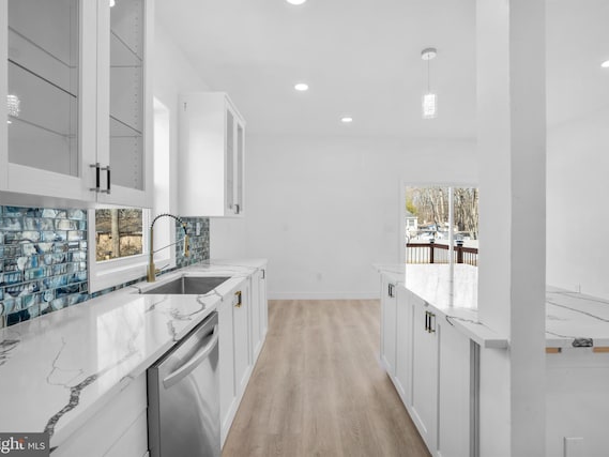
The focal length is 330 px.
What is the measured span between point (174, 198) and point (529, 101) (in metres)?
2.46

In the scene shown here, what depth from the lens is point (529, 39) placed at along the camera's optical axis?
3.54 feet

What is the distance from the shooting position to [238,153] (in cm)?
334

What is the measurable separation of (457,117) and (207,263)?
3873 mm

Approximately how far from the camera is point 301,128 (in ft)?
16.9

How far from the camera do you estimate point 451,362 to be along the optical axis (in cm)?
141

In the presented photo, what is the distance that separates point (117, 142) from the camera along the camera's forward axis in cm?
136

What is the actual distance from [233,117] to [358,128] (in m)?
2.53

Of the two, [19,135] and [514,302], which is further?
[514,302]

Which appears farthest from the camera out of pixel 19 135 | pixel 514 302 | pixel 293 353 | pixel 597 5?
pixel 293 353

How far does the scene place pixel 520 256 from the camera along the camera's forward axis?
3.53 ft

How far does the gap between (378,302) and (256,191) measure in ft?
8.94

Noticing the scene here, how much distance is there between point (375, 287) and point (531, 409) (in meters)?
4.49

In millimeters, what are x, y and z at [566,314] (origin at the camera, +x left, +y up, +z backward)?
(-1098, -358, -1317)

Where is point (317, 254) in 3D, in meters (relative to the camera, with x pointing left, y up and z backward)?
(-0.22, -0.43, -5.51)

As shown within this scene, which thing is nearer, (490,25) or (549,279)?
(490,25)

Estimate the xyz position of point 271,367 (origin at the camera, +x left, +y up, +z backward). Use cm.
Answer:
(29, -121, -286)

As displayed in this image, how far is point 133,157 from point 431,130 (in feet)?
15.7

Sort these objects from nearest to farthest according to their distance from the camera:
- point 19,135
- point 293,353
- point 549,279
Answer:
1. point 19,135
2. point 293,353
3. point 549,279

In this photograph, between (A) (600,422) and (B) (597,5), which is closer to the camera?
(A) (600,422)

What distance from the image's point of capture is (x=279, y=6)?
2.23 m

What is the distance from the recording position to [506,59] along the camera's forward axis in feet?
3.57

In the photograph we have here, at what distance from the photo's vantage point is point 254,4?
222cm
